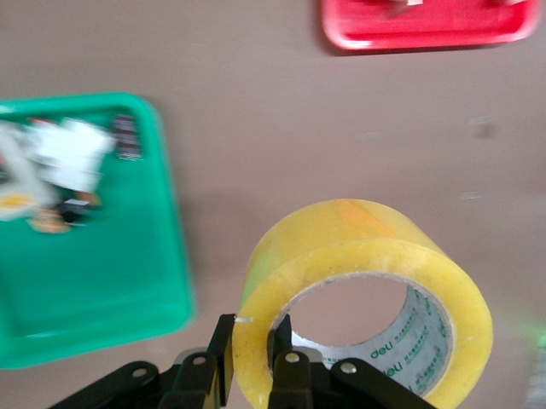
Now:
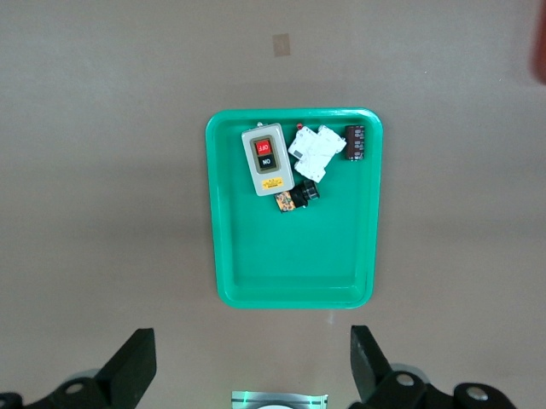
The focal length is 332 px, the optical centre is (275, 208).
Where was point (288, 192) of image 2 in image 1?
[51, 210]
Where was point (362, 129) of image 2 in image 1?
[131, 120]
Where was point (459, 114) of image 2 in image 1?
[248, 93]
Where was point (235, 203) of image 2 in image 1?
out of view
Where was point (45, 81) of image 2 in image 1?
out of view
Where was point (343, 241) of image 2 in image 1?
[147, 256]
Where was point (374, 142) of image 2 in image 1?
[150, 134]
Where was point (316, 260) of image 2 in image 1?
[120, 284]
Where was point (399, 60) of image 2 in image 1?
[163, 31]
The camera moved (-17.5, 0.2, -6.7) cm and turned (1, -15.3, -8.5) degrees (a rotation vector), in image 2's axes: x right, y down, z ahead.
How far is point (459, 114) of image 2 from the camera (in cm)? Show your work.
In image 1: (248, 93)
Lens distortion: small
Without the rotation = (248, 93) rotated by (-1, 15.3, 8.5) degrees = (354, 101)
Parallax in x = 354 - 459 = -105 px
Pixels from centre = 354 - 275 = 79 px
Depth = (focal length * move right - pixels from centre * move ahead) / parallax = (332 * (-17.5) - 79 * (-6.7)) / (-105) = (-5810 - (-529.3)) / (-105) = -5280.7 / (-105) = 50.3 cm
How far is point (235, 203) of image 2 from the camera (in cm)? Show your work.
In image 1: out of view, so can't triangulate
Estimated depth: about 54.8 cm
